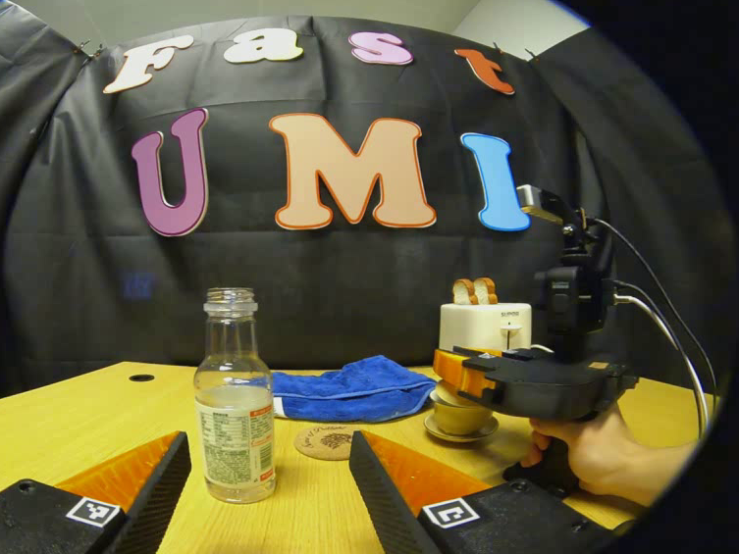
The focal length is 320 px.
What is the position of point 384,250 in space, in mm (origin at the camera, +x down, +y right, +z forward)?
(-64, 34, 676)

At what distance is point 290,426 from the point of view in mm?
346

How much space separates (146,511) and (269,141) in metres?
0.745

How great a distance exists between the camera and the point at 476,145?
0.724 m

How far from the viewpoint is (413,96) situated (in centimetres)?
72.4

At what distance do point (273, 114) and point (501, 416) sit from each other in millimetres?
814

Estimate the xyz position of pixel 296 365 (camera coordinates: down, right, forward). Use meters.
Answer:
(0.217, -0.151, 0.639)

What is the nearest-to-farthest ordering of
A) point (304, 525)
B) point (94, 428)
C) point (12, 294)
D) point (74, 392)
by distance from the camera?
point (304, 525) < point (94, 428) < point (74, 392) < point (12, 294)

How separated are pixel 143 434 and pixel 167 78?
3.289ft

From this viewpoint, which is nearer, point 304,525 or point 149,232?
point 304,525

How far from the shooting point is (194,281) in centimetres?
59.7

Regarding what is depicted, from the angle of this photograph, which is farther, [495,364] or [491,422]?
[491,422]

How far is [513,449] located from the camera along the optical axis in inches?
11.00

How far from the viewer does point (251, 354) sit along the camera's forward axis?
20.1cm

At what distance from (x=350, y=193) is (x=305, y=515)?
2.079ft

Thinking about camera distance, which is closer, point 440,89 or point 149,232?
point 149,232

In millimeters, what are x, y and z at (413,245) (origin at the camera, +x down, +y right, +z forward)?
(-78, 100, 691)

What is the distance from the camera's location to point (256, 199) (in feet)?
2.041

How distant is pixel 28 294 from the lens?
447 millimetres

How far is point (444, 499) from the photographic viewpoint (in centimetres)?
8.3

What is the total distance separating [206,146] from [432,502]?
2.564 feet

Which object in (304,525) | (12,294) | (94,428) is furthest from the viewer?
(12,294)

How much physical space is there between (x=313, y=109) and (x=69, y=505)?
832 mm
